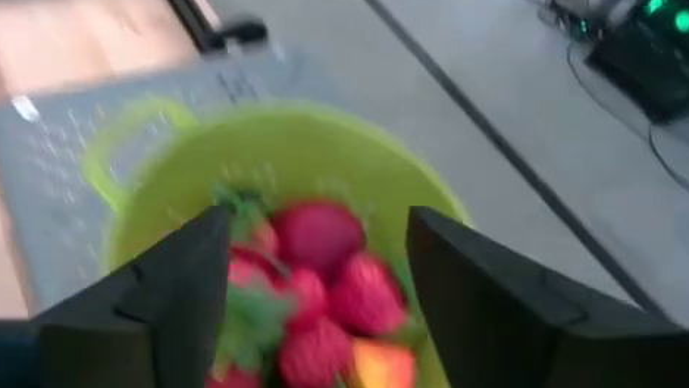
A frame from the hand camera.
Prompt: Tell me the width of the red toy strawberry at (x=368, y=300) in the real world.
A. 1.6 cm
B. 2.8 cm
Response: B. 2.8 cm

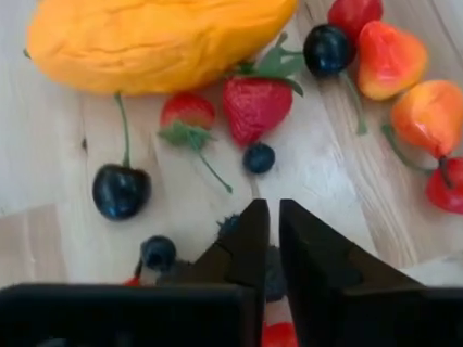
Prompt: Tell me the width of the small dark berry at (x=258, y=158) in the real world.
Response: 1.4 cm.

